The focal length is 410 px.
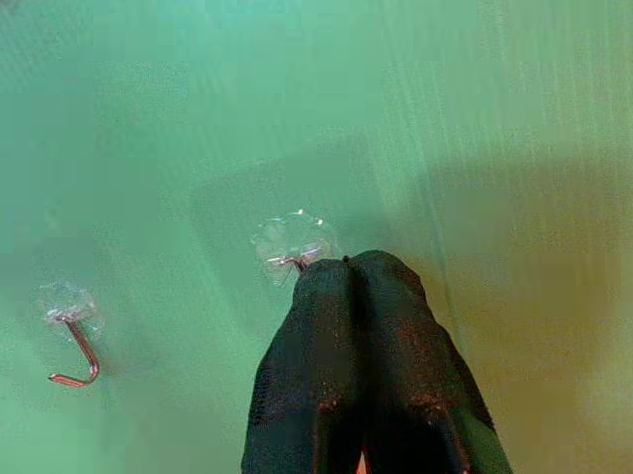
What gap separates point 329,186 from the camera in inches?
4.14

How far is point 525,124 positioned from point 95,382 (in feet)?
0.565

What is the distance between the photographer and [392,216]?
4.10 inches

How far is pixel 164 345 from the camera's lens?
0.475ft

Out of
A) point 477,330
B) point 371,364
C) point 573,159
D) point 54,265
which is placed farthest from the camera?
point 54,265

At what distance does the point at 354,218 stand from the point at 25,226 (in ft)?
0.359

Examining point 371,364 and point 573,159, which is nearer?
point 371,364

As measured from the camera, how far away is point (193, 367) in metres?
0.147

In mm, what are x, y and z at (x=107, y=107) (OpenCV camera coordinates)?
(-57, -35, 109)

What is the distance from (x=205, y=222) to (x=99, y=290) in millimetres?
52

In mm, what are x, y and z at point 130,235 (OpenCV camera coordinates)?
(-58, 0, 127)

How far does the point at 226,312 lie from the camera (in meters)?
0.133

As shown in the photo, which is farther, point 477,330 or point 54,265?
point 54,265

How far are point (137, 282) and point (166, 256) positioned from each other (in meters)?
0.017

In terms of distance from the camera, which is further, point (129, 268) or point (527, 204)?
point (129, 268)

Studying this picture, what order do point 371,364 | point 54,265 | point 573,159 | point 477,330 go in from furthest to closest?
point 54,265, point 477,330, point 573,159, point 371,364

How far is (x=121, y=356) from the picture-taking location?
15.1cm

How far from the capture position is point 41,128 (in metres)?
0.116

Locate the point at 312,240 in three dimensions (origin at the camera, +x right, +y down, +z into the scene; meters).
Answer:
(-0.001, 0.001, 0.113)

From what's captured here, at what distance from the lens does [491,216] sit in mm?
98

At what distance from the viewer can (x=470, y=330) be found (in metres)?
0.111

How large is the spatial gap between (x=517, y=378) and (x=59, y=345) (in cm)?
16.1

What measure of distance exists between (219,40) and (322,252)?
59 millimetres
